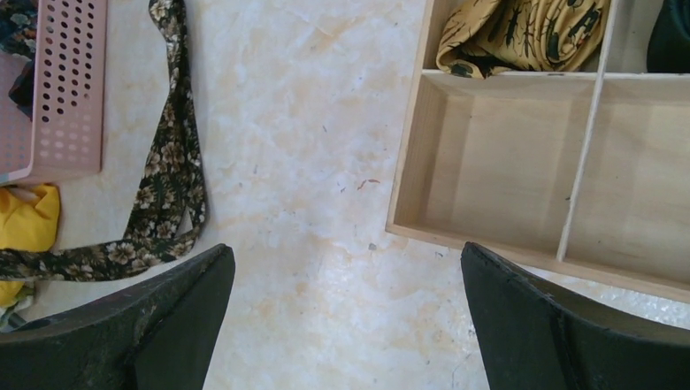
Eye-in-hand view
More than 80 centimetres between the camera and the spot at (57, 152)? Write 1 for yes and 0 for no. 0
More than 40 centimetres between the camera and the spot at (117, 12)? Write 1 for yes and 0 for no. 1
More than 100 centimetres between the camera and the spot at (111, 73)? Write 1 for yes and 0 for no. 0
More than 10 centimetres between the camera and the spot at (418, 6)? Write 1 for yes and 0 for no. 1
